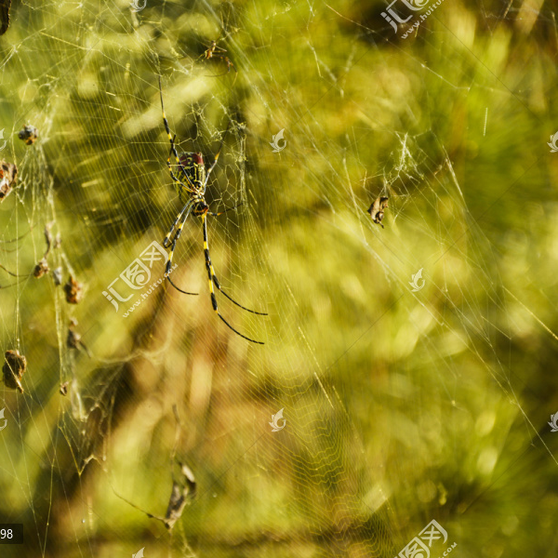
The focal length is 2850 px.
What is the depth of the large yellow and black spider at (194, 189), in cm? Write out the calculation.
Endpoints: (159, 77), (220, 319)
Actual size: about 8.8 cm
Apparent size = sqrt((220 - 159)^2 + (319 - 77)^2) = 250 px
Distance from the camera = focal length * actual size / apparent size = 2850 * 8.8 / 250 = 100.3 cm
